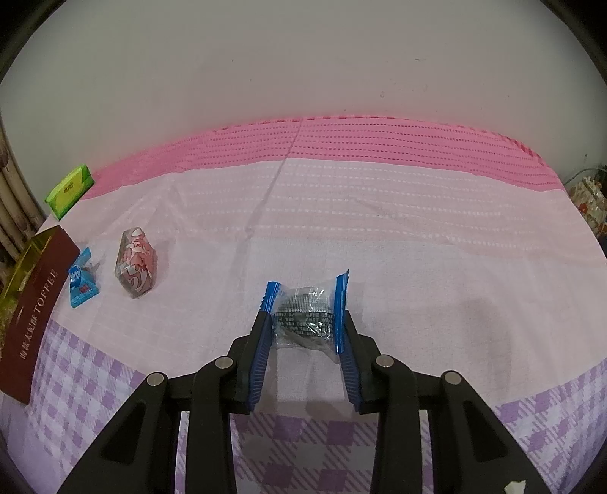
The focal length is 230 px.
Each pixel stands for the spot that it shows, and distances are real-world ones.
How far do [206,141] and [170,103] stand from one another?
131 mm

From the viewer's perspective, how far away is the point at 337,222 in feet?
0.584

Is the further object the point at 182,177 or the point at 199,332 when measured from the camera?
the point at 182,177

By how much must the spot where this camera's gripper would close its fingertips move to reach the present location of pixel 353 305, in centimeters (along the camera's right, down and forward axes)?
(2.9, -1.0, 0.3)

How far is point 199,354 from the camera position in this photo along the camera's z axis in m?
0.122

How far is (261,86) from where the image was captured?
0.301 meters

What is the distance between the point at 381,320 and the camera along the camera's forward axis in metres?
0.123

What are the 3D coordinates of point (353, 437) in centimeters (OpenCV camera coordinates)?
(2.4, 8.5, 8.6)

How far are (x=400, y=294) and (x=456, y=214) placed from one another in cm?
10.5

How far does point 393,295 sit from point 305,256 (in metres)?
0.064

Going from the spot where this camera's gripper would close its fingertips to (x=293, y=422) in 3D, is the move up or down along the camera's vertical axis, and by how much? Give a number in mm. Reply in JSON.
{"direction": "down", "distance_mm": 43}

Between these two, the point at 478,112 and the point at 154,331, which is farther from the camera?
the point at 478,112

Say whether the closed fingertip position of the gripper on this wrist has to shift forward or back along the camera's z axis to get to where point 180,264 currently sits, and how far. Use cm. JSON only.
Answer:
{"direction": "forward", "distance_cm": 4.1}

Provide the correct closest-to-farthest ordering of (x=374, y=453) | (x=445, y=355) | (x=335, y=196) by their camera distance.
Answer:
(x=374, y=453) < (x=445, y=355) < (x=335, y=196)

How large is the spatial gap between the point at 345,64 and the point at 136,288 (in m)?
0.390

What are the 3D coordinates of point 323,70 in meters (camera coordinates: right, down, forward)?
(0.033, -0.291, 0.274)

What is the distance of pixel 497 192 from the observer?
0.619 feet

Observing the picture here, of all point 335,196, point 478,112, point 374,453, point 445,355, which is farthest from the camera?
point 478,112

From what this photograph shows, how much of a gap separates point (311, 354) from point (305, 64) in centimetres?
38.1

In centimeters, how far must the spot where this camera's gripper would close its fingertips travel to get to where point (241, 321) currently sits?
3.8

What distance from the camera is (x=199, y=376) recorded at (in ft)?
0.216

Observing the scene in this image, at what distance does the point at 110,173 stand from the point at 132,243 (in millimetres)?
426

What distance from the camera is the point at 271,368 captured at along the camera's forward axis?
0.374 feet

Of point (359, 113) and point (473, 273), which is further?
point (359, 113)

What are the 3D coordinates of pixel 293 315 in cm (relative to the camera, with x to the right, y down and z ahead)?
(-0.4, 2.6, 10.7)

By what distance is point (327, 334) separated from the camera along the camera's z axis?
10.1 centimetres

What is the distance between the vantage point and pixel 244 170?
0.254 metres
